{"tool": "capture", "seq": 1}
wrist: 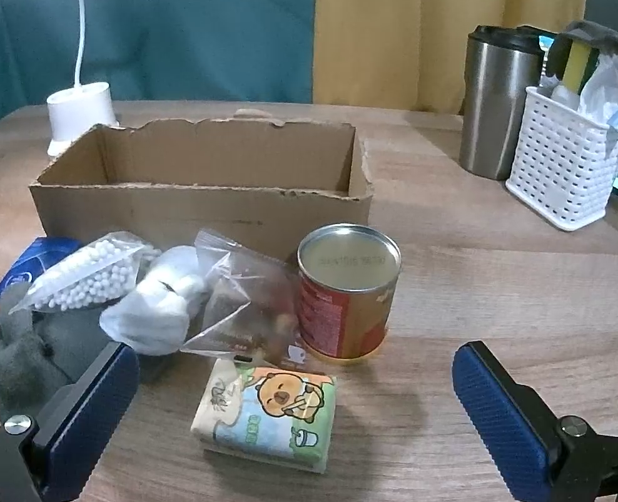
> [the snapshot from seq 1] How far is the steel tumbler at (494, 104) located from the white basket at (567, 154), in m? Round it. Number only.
0.10
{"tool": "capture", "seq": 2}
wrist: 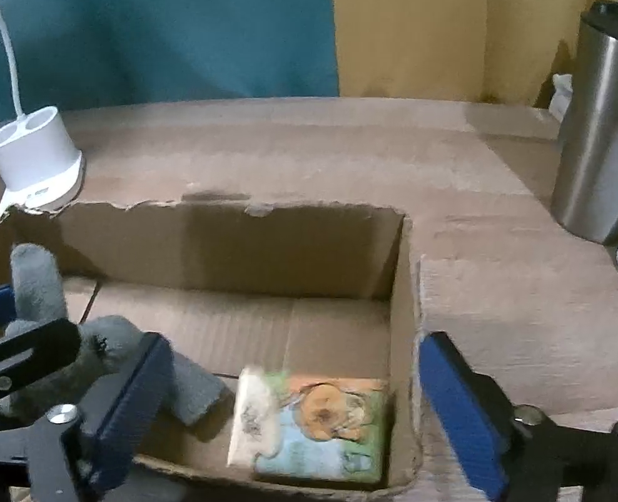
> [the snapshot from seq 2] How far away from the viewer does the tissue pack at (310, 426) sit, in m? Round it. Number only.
0.15
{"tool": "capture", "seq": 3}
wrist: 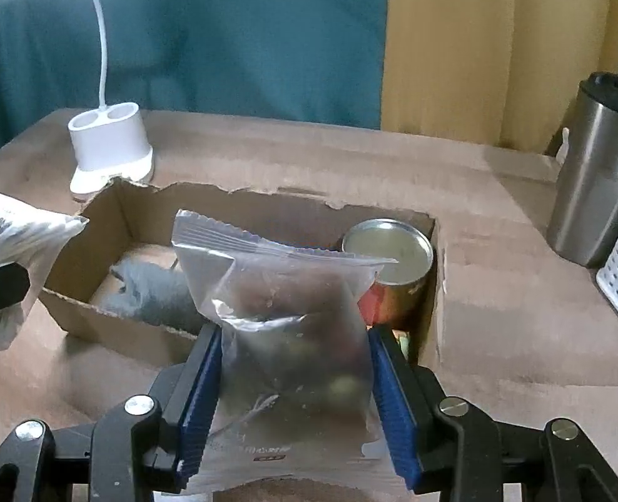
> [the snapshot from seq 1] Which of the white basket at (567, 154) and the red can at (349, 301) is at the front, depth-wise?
red can
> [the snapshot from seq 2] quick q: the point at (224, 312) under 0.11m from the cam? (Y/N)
N
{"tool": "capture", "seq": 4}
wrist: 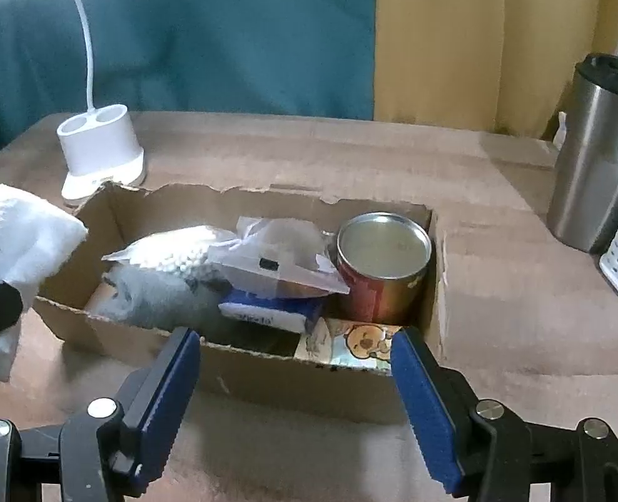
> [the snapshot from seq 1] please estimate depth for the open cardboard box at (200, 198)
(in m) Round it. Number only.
0.24
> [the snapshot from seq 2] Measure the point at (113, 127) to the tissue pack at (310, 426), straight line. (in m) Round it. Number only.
0.44
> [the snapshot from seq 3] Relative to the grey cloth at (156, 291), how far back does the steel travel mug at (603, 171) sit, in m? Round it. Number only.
0.05
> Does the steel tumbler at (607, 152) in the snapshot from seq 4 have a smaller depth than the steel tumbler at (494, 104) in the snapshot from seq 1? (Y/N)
Y
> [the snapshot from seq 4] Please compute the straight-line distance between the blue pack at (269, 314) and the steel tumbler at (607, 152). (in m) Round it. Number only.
0.28
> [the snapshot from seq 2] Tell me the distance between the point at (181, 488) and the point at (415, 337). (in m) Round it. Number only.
0.14
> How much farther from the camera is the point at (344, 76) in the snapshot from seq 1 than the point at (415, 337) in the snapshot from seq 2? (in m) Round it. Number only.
0.42
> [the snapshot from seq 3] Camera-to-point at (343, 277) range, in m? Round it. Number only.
0.12
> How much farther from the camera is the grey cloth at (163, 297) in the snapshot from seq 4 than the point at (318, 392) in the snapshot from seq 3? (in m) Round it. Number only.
0.09
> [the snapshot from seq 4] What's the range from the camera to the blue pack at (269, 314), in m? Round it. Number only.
0.22
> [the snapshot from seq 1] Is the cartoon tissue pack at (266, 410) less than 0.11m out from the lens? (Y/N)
N
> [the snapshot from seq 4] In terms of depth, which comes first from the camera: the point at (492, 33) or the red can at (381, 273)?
red can at (381, 273)
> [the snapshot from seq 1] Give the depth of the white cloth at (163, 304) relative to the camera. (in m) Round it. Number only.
0.21
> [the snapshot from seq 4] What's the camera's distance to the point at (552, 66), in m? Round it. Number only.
0.38
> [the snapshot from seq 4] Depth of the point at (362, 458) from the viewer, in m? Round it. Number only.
0.19
